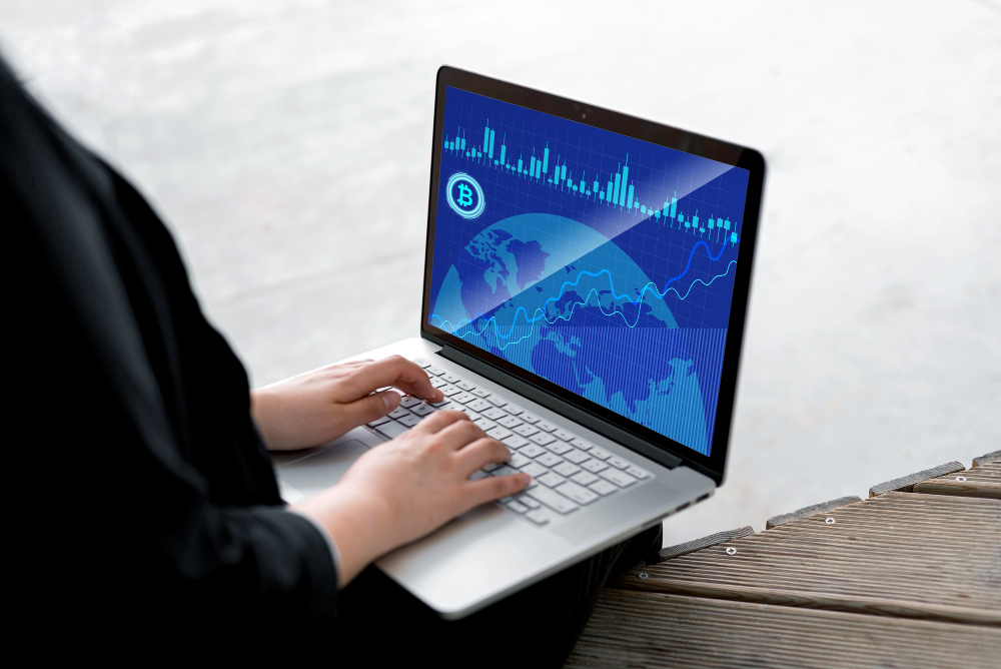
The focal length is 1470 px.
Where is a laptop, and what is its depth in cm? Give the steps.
Position in the image: (568, 327)
Edge pixels: (495, 600), (624, 115)
Span in pixels = √((624 - 495)² + (600 - 115)²) = 502 px
Actual span ≈ 38.2 cm
Depth = focal length × actual span / span in pixels = 1470 × 38.2 / 502 = 111.9 cm
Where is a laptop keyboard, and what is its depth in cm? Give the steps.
Position in the image: (527, 445)
Edge pixels: (404, 397), (617, 491)
Span in pixels = √((617 - 404)² + (491 - 397)²) = 233 px
Actual span ≈ 17.7 cm
Depth = focal length × actual span / span in pixels = 1470 × 17.7 / 233 = 111.7 cm
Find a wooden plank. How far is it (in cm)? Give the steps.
Position in the image: (809, 511)
Edge pixels: (765, 525), (857, 497)
Span in pixels = √((857 - 765)² + (525 - 497)²) = 96 px
Actual span ≈ 7.8 cm
Depth = focal length × actual span / span in pixels = 1470 × 7.8 / 96 = 119.4 cm
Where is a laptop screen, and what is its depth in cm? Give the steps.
Position in the image: (588, 258)
Edge pixels: (446, 129), (720, 379)
Span in pixels = √((720 - 446)² + (379 - 129)²) = 371 px
Actual span ≈ 28.6 cm
Depth = focal length × actual span / span in pixels = 1470 × 28.6 / 371 = 113.3 cm
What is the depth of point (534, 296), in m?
1.19
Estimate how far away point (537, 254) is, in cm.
117.0
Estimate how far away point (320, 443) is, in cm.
114.6
